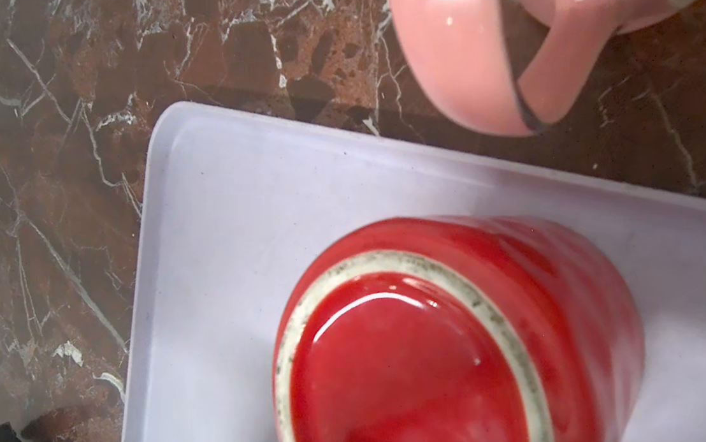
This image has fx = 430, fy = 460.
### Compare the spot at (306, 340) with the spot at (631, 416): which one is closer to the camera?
the spot at (306, 340)

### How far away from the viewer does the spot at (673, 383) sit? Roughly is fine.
roughly 12 centimeters

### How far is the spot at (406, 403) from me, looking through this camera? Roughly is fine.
roughly 9 centimeters

